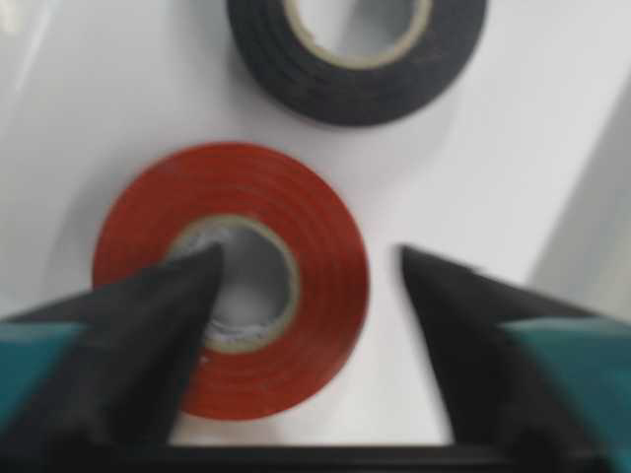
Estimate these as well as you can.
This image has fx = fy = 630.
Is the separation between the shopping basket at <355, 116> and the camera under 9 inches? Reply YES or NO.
I'd need a view that shows the shopping basket, and this one doesn't.
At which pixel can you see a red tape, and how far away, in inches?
<319, 295>, 6.3 inches
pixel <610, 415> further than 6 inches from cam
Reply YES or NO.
NO.
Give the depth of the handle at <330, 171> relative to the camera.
I can't spot any handle.
